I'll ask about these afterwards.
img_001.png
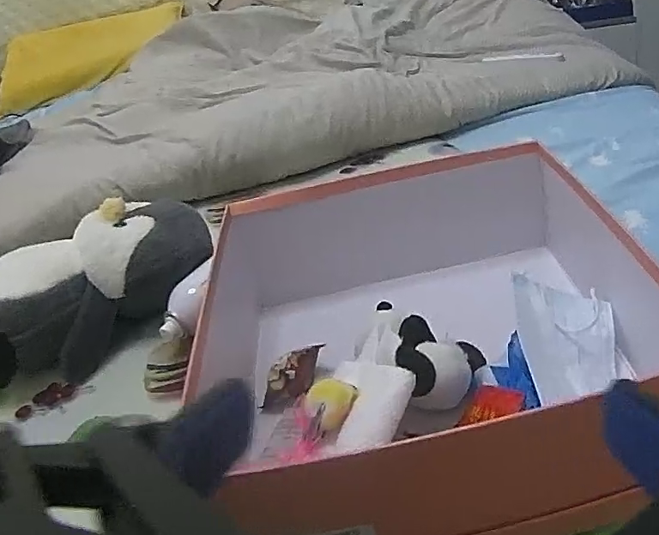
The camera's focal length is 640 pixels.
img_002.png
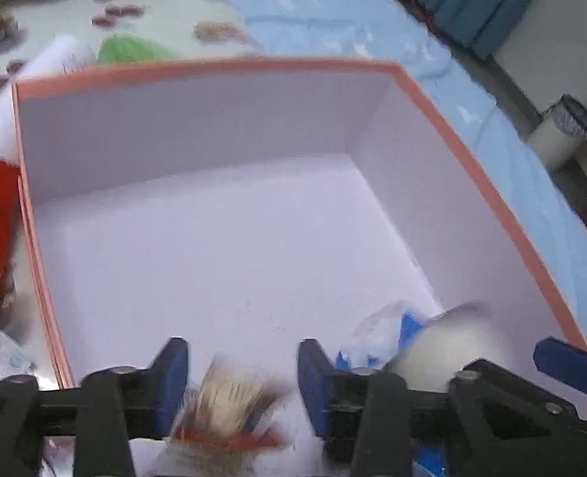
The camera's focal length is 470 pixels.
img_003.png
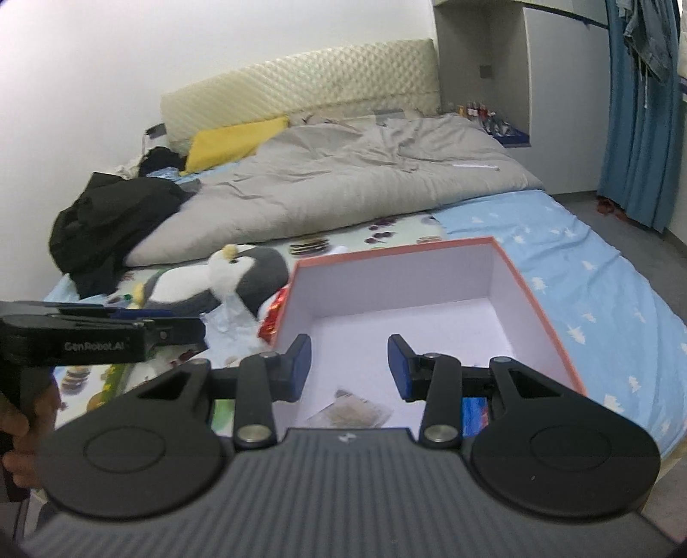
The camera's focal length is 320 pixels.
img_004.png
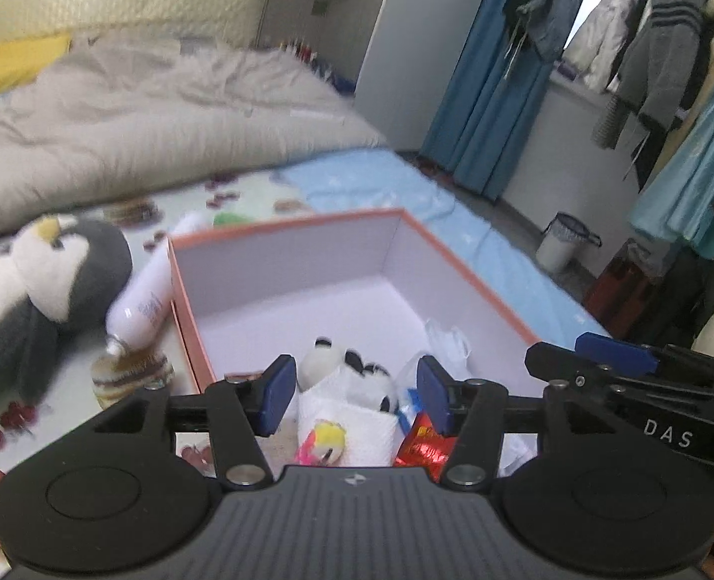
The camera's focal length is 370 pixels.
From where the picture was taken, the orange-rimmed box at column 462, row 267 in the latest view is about 42.5 centimeters away.
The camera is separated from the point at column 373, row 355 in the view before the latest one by 44.8 centimeters.
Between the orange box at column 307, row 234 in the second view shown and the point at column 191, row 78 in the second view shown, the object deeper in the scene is the orange box at column 307, row 234 in the second view shown.
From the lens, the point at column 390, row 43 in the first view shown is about 117.3 centimeters away.
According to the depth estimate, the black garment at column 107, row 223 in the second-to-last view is 73.6 centimeters from the camera.
